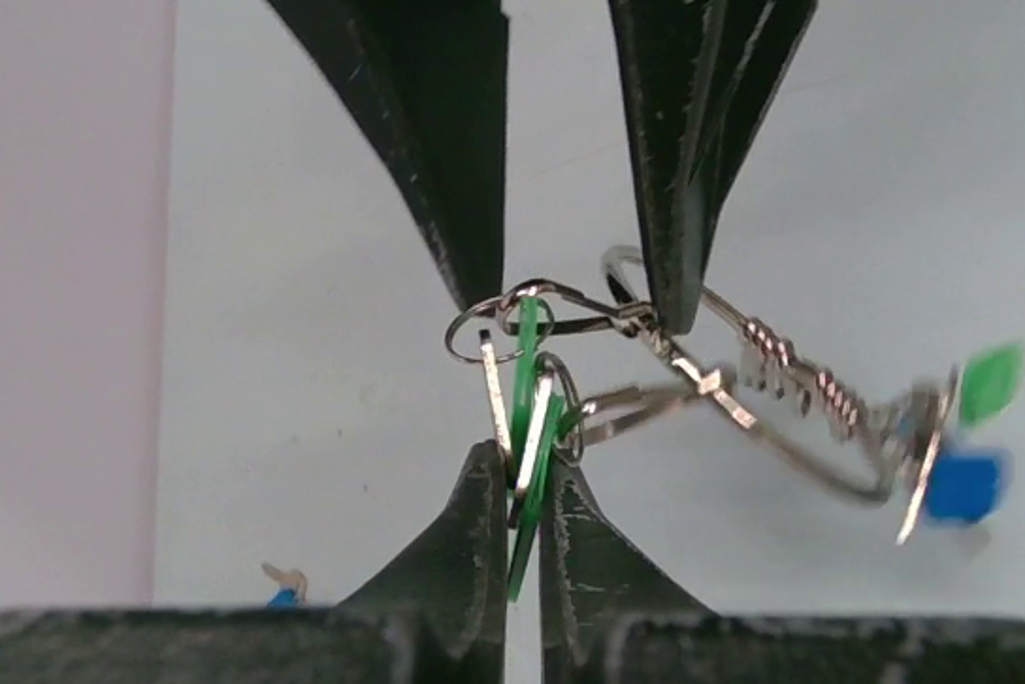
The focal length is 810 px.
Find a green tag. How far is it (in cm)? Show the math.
Pixel: (990, 381)
Endpoints: (991, 351), (991, 417)
Apparent span = 417 - 351 = 66 px
Physical span ≈ 2.7 cm
Distance = focal length × physical span / apparent span = 810 × 2.7 / 66 = 33.1 cm
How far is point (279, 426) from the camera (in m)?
0.613
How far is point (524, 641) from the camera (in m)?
0.090
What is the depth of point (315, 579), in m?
0.572
